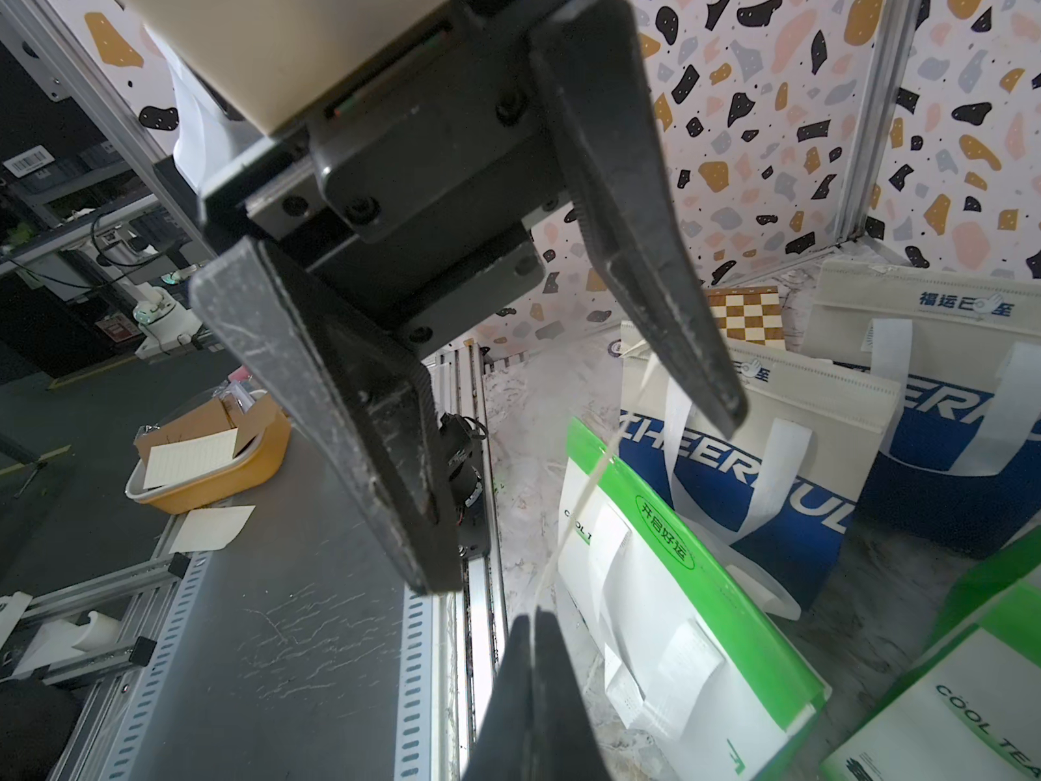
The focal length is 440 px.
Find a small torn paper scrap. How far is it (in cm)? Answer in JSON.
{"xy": [177, 462], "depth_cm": 70.6}
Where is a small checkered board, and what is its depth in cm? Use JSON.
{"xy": [746, 310], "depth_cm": 67.9}
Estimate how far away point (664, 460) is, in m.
0.400
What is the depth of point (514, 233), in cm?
13.1
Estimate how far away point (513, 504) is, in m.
0.602
